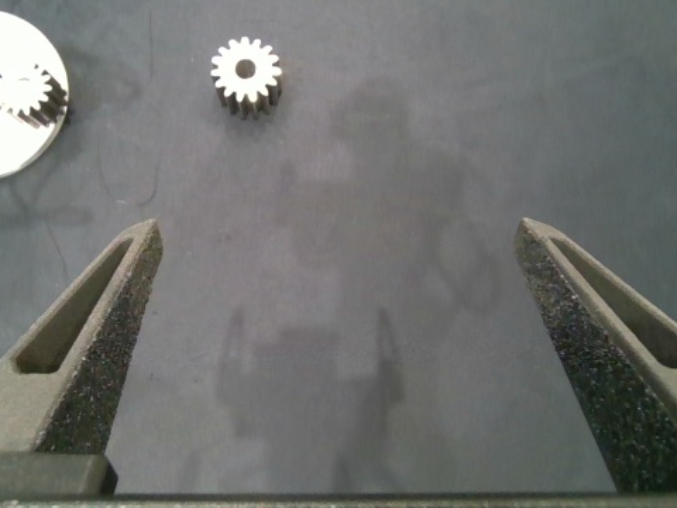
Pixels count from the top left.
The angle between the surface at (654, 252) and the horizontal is 0 degrees.
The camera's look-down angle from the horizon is 81 degrees.
